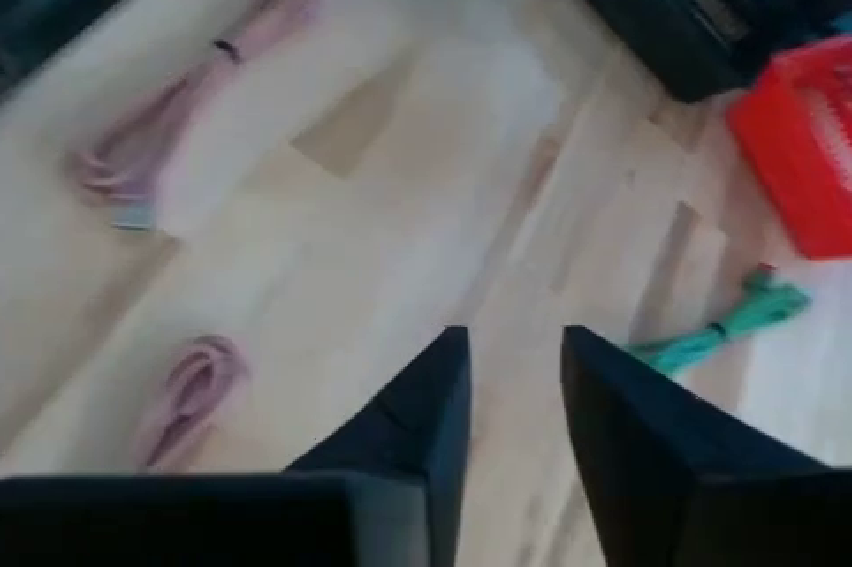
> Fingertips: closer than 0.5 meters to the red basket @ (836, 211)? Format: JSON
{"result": true}
